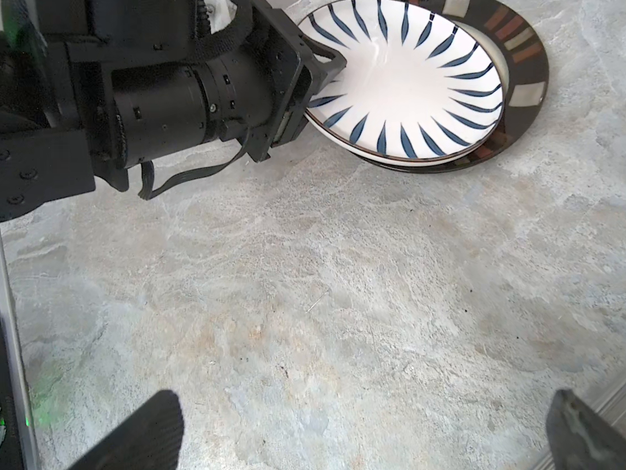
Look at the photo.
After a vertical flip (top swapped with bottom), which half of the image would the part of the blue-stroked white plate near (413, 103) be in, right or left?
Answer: right
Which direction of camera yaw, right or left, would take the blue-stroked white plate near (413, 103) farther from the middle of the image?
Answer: left
